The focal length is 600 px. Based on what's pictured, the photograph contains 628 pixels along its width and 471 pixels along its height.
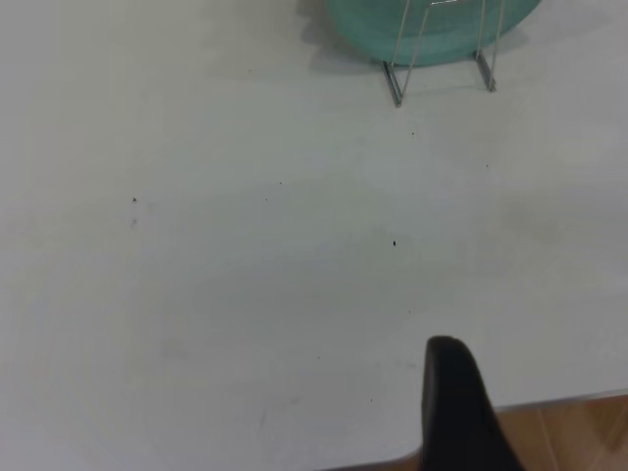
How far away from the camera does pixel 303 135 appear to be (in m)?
0.432

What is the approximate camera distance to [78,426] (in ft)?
1.114

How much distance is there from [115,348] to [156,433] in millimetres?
59

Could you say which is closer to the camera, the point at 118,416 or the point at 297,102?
the point at 118,416

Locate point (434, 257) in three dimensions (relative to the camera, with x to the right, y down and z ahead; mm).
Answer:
(70, 9, 374)

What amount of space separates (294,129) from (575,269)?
0.210 metres

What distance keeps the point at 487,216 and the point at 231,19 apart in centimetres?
26.8

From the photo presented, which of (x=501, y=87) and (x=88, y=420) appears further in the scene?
(x=501, y=87)

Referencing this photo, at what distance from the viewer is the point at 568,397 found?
328 millimetres

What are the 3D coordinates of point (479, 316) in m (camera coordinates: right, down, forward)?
(0.092, 0.043, 0.353)

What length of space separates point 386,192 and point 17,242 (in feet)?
0.812

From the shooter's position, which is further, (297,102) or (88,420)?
(297,102)

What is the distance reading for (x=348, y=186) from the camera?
407mm

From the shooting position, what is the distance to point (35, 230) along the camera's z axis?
1.338 feet

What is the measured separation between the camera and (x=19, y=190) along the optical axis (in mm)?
424

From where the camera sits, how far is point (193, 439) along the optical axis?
1.088ft

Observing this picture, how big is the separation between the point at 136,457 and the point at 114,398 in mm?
37

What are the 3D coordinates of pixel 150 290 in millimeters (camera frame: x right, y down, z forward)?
(-107, 31, 380)

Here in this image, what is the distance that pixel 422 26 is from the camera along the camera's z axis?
403 mm

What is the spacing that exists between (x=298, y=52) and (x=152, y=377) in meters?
0.269

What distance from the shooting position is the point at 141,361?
0.357 m
